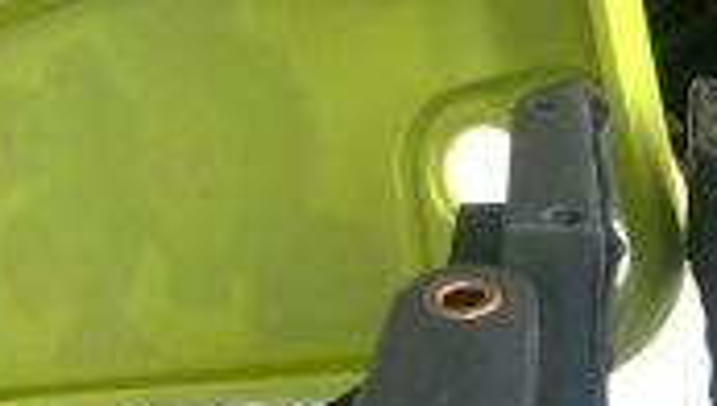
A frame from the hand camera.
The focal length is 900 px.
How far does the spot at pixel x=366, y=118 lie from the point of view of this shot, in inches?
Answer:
around 5.2 in
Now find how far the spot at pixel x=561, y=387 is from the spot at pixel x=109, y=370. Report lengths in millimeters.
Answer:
around 109 mm
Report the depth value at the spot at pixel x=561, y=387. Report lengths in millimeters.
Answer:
around 73 mm
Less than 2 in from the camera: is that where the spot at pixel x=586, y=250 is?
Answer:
nope
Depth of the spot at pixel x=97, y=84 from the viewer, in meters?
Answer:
around 0.165 m
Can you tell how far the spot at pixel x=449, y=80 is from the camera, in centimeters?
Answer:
around 12.5 cm
